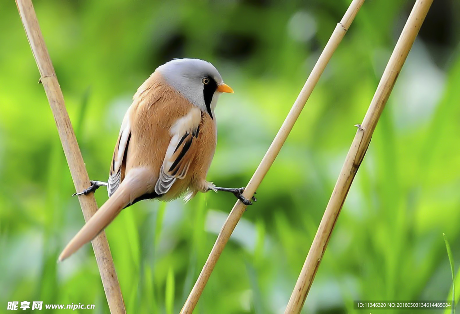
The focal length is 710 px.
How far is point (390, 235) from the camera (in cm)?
46.9
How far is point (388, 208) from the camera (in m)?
0.472
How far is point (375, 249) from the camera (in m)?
0.480
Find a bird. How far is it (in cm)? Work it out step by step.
Location: (161, 144)
Edge pixels: (61, 260), (213, 65)
Size in pixels = sqrt((213 - 61)^2 + (260 - 65)^2) = 247 px
Actual size: about 12.5 cm
Depth = focal length * actual size / size in pixels = 710 * 12.5 / 247 = 35.9 cm
